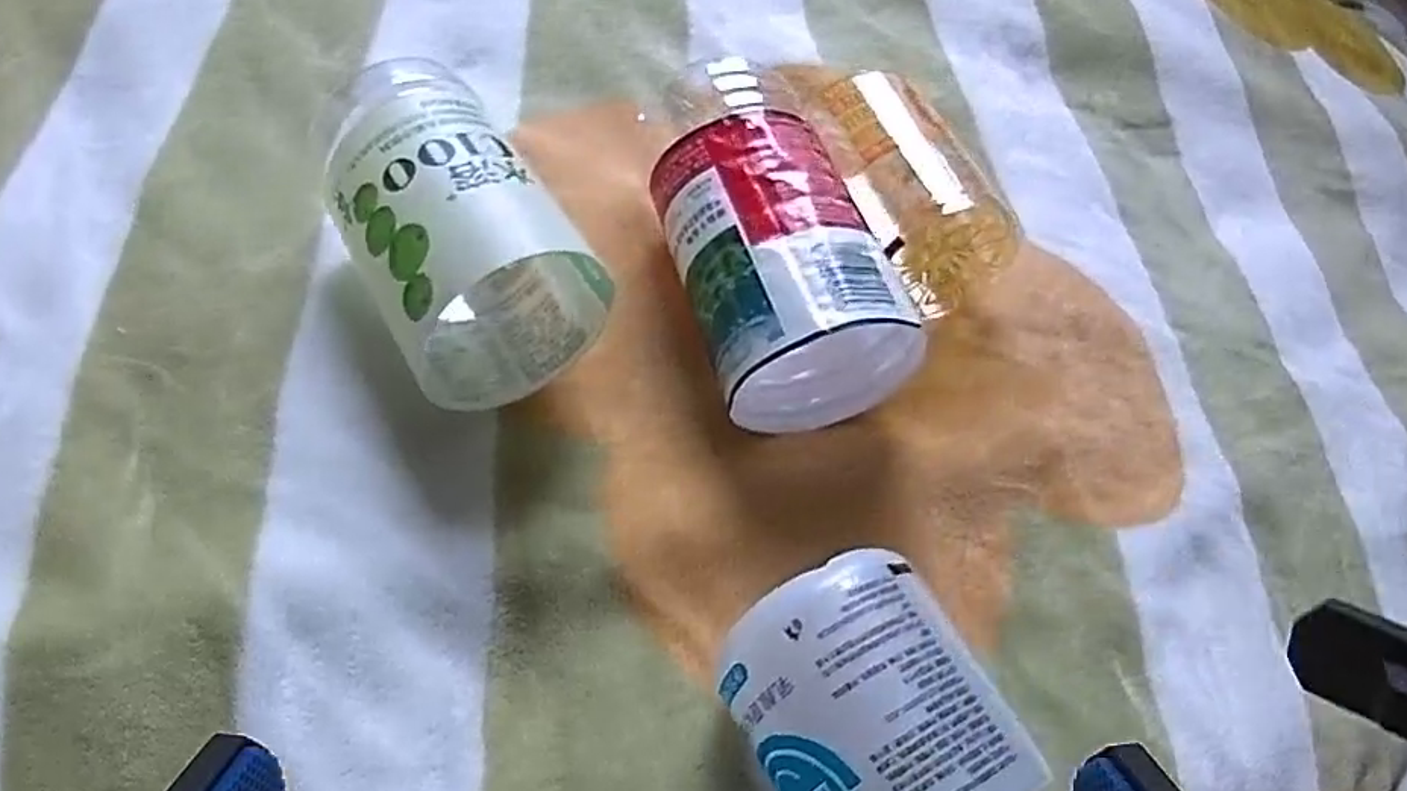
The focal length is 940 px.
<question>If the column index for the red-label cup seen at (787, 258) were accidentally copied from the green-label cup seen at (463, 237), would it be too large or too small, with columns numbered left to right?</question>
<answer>Too small</answer>
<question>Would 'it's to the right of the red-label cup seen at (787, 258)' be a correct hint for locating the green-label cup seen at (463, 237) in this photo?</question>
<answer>No</answer>
